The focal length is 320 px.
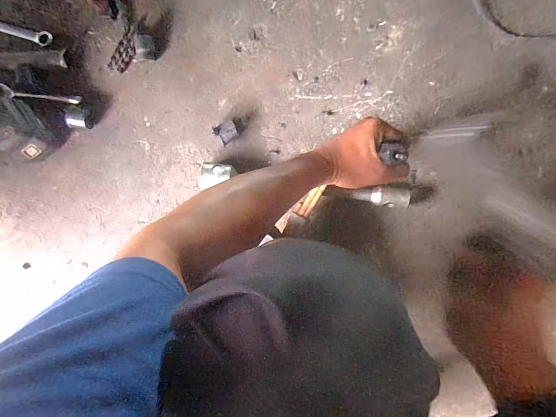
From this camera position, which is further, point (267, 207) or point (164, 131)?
point (164, 131)

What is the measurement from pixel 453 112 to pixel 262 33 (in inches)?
16.03

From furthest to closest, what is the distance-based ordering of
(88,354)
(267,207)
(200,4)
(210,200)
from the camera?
1. (200,4)
2. (267,207)
3. (210,200)
4. (88,354)

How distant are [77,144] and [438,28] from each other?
76.1cm

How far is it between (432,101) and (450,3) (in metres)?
0.176

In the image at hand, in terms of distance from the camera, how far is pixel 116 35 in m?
0.621

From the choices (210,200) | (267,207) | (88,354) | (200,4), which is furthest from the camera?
(200,4)

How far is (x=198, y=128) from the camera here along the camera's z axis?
64.6 cm

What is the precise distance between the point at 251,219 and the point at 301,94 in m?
0.386

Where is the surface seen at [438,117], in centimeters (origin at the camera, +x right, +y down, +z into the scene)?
(31.3, -17.9, 65.2)

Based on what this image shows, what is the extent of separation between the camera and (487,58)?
643 mm

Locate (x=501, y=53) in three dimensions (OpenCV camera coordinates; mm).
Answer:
(425, -298, 643)

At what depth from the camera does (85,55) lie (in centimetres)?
63.6

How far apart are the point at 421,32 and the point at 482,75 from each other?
14.8cm

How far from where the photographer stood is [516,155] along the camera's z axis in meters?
0.667

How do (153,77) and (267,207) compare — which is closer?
(267,207)

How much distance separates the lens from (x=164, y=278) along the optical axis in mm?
250

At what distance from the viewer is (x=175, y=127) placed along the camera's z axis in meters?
0.649

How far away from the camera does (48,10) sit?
63.1 centimetres

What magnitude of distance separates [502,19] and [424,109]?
0.209 m

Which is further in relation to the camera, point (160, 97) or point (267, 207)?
point (160, 97)

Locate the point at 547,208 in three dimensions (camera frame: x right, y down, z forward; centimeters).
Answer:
(53.2, 0.0, 67.1)

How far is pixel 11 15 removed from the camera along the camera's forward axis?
63.2cm
